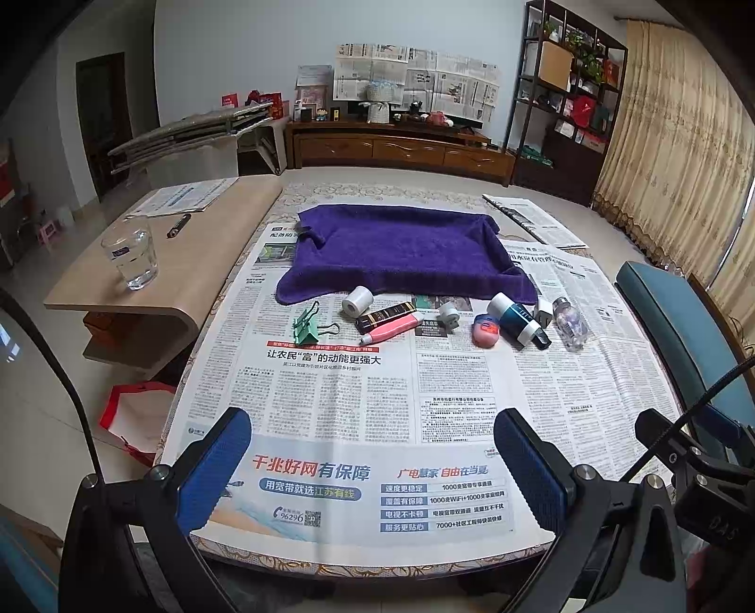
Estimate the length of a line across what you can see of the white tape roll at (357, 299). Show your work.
Physical span: about 4.3 cm
Edges: (345, 313), (370, 290)
Span in the image = sqrt((370 - 345)^2 + (313 - 290)^2) = 34 px
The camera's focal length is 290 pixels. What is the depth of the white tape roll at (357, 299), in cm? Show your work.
Distance = focal length * physical span / span in the image = 290 * 4.3 / 34 = 36.7 cm
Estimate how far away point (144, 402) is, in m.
0.458
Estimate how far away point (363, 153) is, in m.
1.954
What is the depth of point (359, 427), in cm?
27.6
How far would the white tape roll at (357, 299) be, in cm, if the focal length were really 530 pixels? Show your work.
Distance = focal length * physical span / span in the image = 530 * 4.3 / 34 = 67.0 cm
